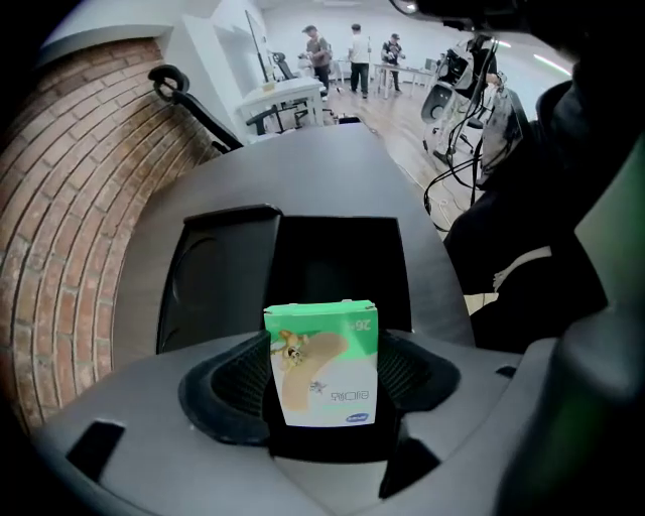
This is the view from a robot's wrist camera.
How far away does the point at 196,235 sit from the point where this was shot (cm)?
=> 16.4 centimetres
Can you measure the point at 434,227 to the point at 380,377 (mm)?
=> 236 millimetres
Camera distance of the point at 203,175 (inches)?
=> 13.5 inches
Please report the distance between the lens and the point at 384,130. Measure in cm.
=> 166.5 centimetres
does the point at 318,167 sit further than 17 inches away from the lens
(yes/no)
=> no
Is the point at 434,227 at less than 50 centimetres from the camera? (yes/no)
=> yes
